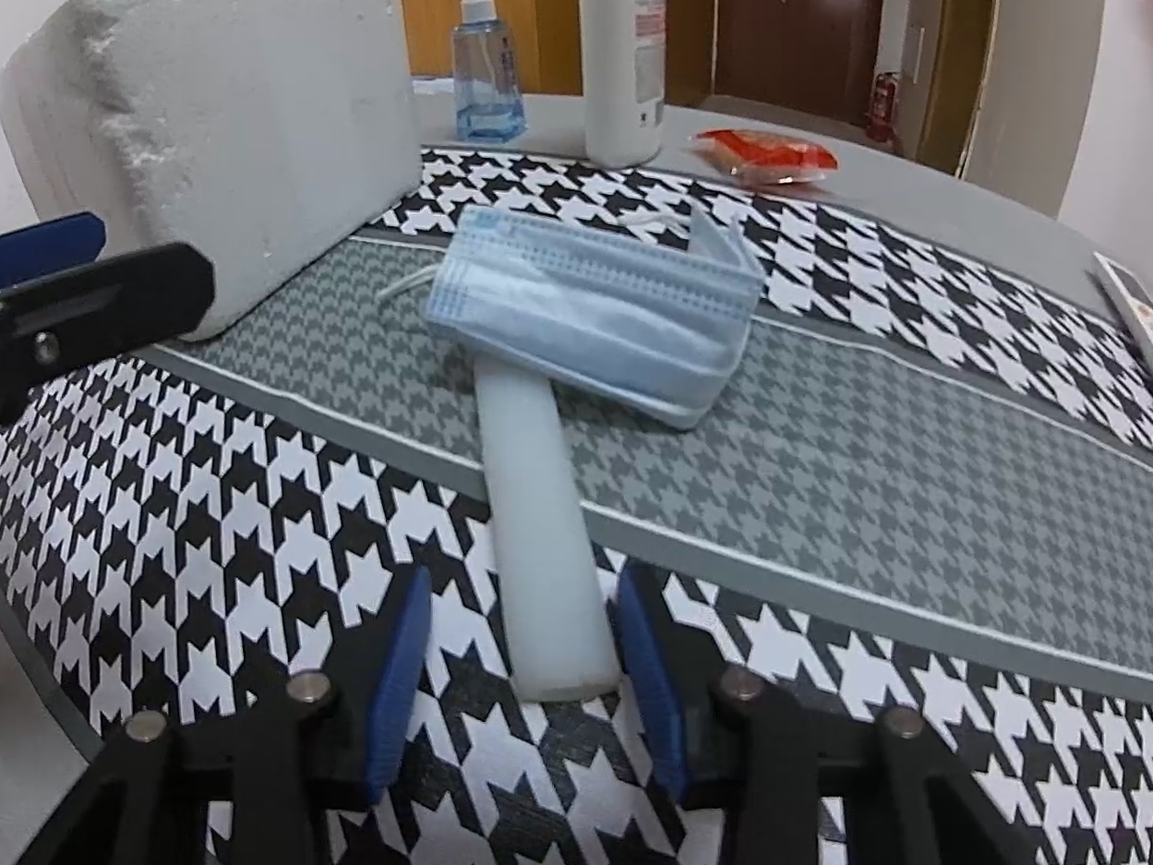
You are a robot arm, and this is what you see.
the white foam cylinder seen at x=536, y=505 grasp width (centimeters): 2.2
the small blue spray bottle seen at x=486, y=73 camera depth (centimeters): 32.3
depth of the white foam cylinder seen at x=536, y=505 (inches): 5.4
